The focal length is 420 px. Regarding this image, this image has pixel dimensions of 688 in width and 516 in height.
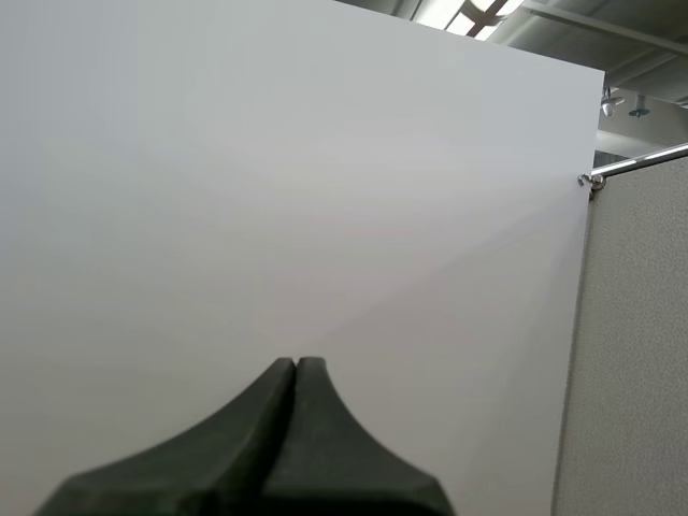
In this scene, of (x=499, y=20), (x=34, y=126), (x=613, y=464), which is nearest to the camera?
(x=34, y=126)

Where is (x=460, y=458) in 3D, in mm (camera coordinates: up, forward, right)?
(-253, 533, 147)

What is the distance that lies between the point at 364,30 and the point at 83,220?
0.376 m

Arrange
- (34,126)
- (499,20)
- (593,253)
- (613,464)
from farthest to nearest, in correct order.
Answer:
(499,20) → (593,253) → (613,464) → (34,126)

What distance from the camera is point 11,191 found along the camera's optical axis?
0.425m

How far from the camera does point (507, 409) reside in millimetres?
542

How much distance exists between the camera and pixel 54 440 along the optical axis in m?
0.450

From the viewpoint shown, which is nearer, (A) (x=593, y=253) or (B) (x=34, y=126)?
(B) (x=34, y=126)

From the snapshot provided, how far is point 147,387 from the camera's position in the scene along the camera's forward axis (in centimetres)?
46.0

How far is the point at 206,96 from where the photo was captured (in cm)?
45.0

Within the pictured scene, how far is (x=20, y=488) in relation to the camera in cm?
44.8

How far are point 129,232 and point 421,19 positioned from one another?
2.113 meters

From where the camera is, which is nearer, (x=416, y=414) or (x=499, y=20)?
(x=416, y=414)

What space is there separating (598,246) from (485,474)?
0.333 metres

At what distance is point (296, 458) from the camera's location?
0.063m

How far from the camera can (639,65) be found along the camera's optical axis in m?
2.374

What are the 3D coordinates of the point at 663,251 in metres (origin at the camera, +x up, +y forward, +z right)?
(0.012, 0.446, 0.343)

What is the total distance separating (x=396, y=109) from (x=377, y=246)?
0.539ft

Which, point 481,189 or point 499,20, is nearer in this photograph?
point 481,189

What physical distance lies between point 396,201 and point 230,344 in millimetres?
254

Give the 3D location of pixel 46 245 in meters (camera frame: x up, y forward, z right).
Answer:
(0.017, 0.433, -0.315)

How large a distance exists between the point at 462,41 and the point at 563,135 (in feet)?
0.591

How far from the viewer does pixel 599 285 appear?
1.741 feet
